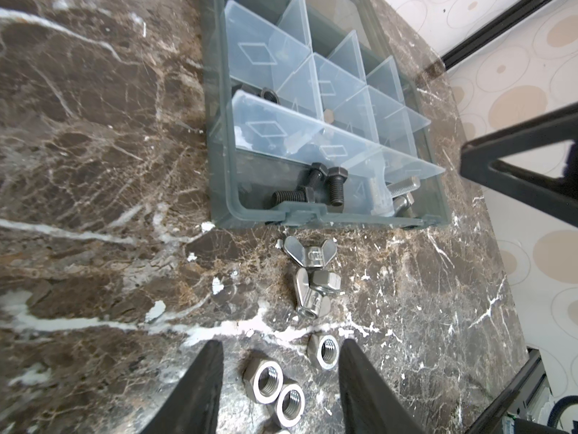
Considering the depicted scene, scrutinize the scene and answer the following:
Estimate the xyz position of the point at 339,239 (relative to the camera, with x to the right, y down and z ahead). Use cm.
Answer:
(5.1, 2.1, 25.3)

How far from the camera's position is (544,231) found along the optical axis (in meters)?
0.570

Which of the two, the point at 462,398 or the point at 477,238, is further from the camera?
the point at 477,238

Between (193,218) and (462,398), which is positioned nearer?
(193,218)

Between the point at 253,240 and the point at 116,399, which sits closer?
the point at 116,399

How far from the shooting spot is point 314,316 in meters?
0.209

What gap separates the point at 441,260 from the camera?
0.381 m

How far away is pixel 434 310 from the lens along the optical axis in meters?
0.333

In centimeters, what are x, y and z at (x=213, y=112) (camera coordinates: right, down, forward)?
(-5.2, -6.7, 16.4)

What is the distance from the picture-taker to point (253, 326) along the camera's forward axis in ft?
0.574

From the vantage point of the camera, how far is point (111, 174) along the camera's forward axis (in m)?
0.143

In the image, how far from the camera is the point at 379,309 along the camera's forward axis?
0.266 meters

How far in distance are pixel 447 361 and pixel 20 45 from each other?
1.588ft

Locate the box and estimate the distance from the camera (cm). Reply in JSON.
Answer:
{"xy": [225, 150], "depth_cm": 14.2}

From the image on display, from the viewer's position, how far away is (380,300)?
0.271m

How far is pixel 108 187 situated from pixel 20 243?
0.150 feet

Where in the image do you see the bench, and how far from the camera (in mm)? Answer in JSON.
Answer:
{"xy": [48, 187], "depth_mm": 124}

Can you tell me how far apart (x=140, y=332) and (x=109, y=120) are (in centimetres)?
12.2

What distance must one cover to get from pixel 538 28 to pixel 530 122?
28.88 inches
